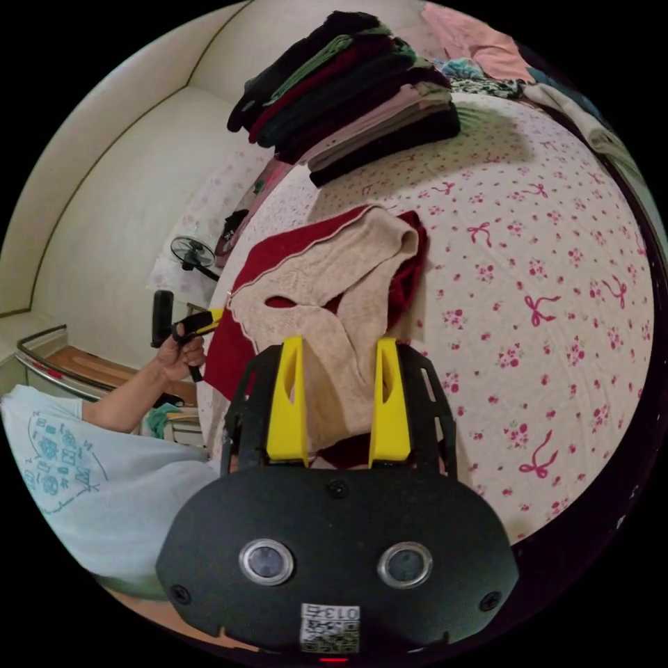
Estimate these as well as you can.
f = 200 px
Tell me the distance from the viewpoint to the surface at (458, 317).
14.4 centimetres
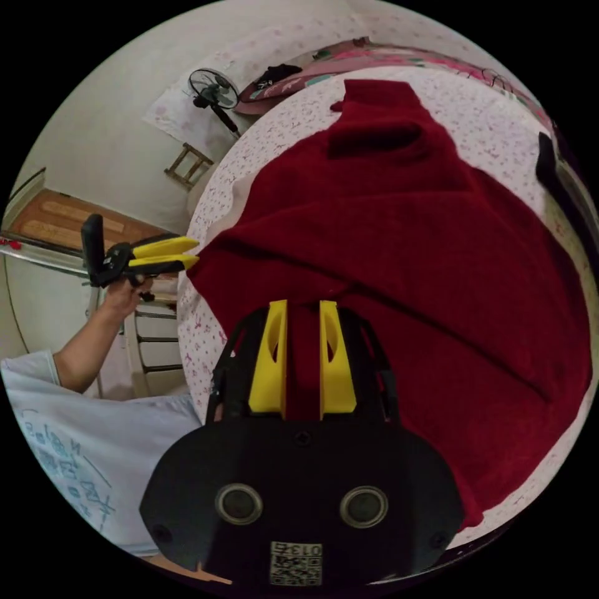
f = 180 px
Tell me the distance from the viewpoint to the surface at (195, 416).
29.9 centimetres
